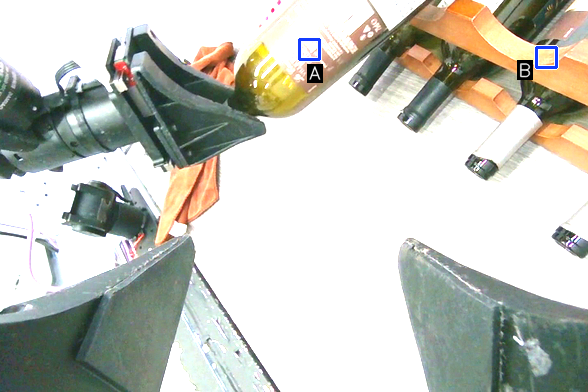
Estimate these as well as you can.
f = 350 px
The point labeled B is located nine inches from the end effector's fingertips.
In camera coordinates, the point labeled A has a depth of eleven inches.
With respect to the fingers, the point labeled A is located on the right.
